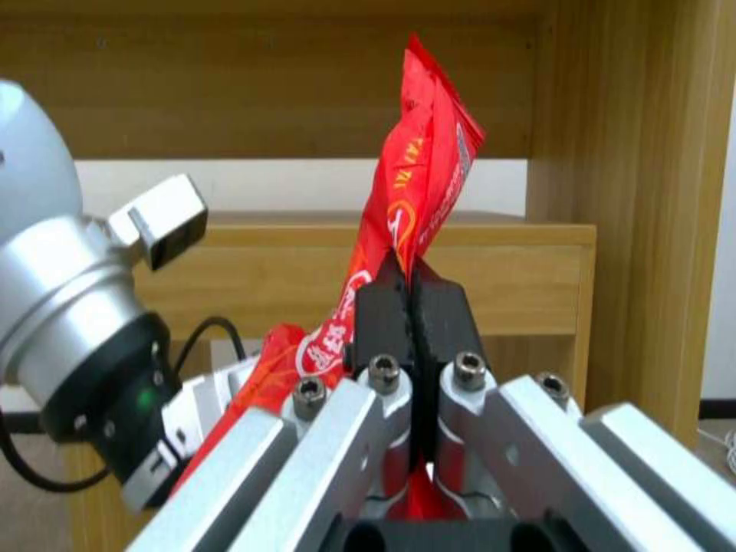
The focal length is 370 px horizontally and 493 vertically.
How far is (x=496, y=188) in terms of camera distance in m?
0.941

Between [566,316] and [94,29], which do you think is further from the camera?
[94,29]

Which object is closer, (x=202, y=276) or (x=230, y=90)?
(x=202, y=276)

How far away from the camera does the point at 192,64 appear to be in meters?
0.651

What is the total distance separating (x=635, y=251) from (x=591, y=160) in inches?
5.00

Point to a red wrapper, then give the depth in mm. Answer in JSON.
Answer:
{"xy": [414, 199], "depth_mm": 142}

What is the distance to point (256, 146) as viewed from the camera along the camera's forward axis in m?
0.687

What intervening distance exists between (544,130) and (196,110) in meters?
0.618

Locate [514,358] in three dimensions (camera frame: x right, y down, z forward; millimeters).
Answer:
(218, 91, 558)

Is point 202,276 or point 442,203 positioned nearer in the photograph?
point 442,203

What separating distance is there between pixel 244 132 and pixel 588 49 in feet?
1.853

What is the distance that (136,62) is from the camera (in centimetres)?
64.7

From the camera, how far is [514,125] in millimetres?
686

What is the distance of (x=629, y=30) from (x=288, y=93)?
20.18 inches

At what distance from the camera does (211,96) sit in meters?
0.666

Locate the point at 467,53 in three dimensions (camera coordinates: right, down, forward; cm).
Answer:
(17.4, -29.9, 65.7)

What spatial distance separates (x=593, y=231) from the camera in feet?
1.321

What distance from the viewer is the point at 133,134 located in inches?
26.50
